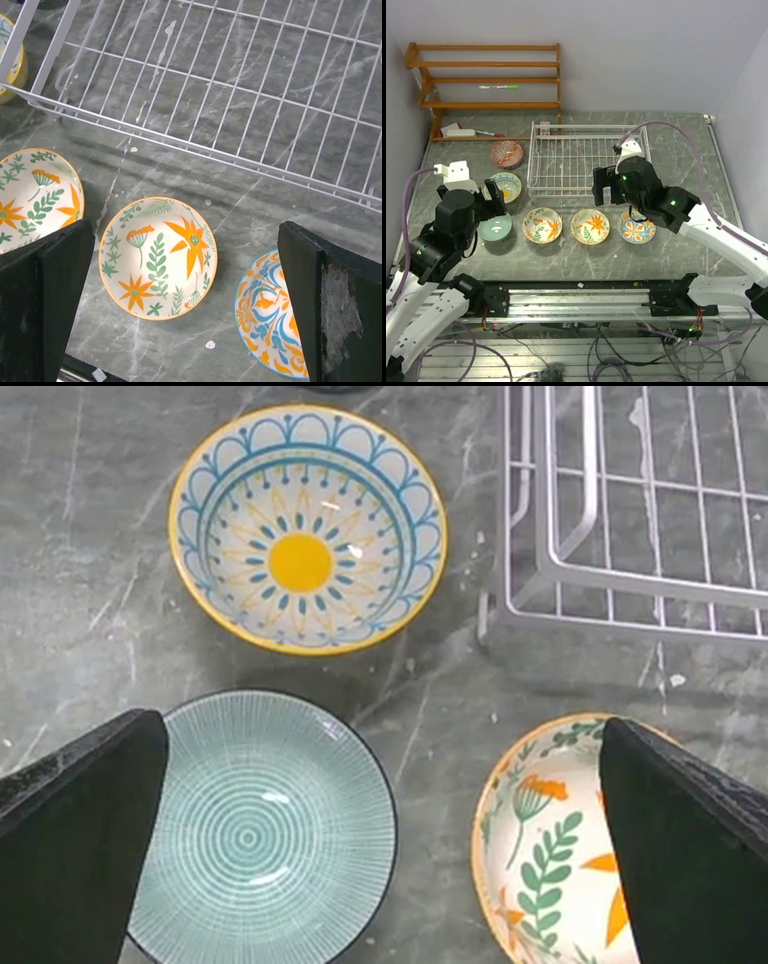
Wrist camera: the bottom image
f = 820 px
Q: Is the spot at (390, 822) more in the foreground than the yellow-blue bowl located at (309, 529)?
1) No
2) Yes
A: 2) Yes
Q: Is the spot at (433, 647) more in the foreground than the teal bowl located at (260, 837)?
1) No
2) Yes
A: 1) No
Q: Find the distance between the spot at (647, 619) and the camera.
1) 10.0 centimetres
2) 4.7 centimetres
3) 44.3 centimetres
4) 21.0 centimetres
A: 3) 44.3 centimetres
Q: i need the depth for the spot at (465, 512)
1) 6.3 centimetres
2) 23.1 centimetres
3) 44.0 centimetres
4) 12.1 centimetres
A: 3) 44.0 centimetres
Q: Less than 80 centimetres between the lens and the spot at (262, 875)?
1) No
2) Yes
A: 2) Yes
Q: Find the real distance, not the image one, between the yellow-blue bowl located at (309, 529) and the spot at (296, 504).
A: 1.4 centimetres
